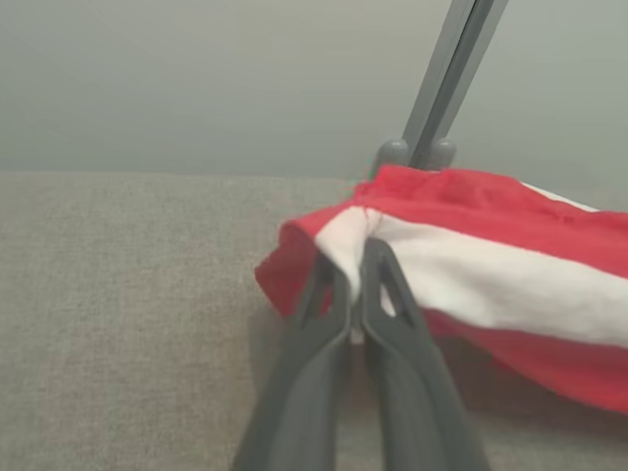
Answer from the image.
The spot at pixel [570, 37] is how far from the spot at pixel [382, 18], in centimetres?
Somewhere around 25.4 centimetres.

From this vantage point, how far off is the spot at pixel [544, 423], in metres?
Around 0.189 metres.

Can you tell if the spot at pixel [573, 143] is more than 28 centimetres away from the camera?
Yes.

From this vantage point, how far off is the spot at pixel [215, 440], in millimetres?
I'd estimate 164 millimetres.

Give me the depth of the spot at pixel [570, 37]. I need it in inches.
The spot at pixel [570, 37] sits about 21.9 inches away.

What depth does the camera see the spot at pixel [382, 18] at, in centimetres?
Roughly 49.0 centimetres from the viewpoint.

